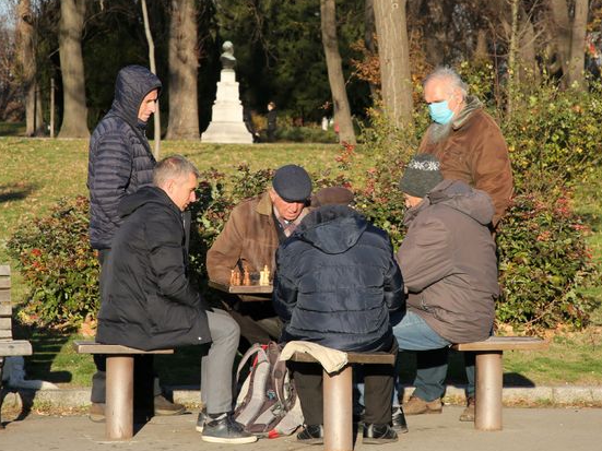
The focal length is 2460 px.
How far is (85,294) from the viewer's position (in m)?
20.5

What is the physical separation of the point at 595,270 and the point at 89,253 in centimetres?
442

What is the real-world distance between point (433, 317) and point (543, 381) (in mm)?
3358

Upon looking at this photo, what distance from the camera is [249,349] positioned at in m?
14.8

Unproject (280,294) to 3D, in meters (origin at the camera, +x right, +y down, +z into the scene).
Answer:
(-0.11, 0.37, 13.14)

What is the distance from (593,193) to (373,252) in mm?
20238

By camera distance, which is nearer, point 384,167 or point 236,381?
point 236,381

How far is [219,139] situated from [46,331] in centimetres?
4809

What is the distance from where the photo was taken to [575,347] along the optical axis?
65.3 feet

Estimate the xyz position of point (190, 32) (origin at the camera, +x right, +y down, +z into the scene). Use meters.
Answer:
(-3.00, -5.26, 67.10)

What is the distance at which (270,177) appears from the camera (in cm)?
2186

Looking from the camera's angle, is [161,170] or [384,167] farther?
[384,167]

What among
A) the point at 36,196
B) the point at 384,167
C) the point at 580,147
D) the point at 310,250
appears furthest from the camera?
the point at 36,196

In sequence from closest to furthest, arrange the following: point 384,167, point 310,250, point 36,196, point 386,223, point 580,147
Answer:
1. point 310,250
2. point 386,223
3. point 384,167
4. point 580,147
5. point 36,196

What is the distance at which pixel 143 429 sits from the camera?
14208 mm

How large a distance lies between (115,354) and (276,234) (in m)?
2.71

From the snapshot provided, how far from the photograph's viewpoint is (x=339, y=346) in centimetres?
1283

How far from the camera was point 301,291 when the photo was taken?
1291 centimetres

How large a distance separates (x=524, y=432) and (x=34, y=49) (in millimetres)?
64991

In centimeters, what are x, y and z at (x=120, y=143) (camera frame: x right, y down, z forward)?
(-108, -49, 1474)

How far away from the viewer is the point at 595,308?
2331cm

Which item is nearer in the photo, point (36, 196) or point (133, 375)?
point (133, 375)

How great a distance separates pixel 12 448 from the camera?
13119 mm
